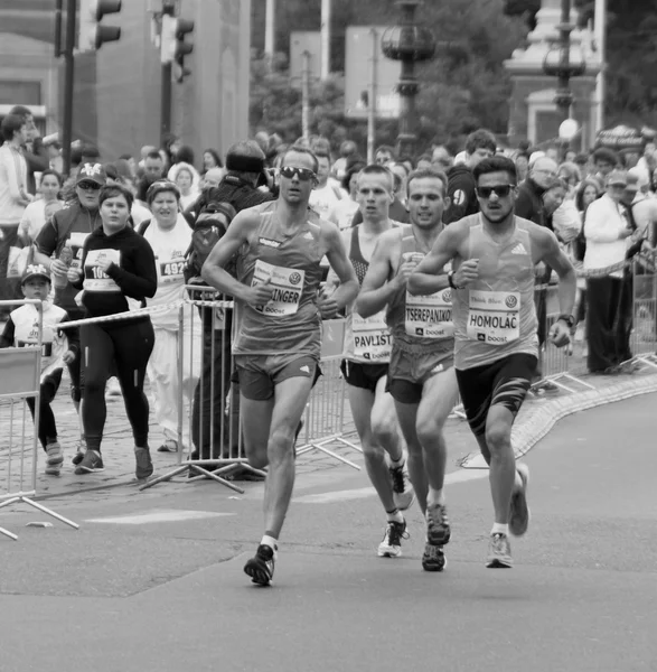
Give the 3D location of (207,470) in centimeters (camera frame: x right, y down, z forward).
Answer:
(-73, 82, 1222)

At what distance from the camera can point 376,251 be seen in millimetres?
9664

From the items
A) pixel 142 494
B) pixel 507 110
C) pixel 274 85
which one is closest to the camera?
pixel 142 494

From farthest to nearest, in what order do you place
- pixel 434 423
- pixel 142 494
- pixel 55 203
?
1. pixel 55 203
2. pixel 142 494
3. pixel 434 423

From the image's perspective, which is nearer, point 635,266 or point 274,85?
point 635,266

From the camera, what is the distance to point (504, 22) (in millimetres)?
69750

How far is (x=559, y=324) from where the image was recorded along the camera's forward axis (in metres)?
9.52

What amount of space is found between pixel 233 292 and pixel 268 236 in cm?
31

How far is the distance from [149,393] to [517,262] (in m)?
8.34

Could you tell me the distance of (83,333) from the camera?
12242 millimetres

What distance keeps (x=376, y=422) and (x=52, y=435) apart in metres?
3.27

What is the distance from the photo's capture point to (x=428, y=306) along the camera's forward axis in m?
9.54

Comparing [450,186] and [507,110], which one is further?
[507,110]

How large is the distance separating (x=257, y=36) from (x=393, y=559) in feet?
235

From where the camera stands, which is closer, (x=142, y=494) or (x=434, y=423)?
(x=434, y=423)

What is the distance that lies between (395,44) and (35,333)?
70.3 feet

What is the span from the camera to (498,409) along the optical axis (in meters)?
8.95

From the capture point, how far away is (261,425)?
30.5 ft

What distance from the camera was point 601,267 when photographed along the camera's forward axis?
19.1m

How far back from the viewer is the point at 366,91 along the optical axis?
32.6 metres

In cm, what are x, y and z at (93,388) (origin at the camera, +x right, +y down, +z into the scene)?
(-142, 31, 1220)

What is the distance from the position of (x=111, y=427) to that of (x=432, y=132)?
146ft

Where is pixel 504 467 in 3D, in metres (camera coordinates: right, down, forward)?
(0.78, 0.58, 8.93)
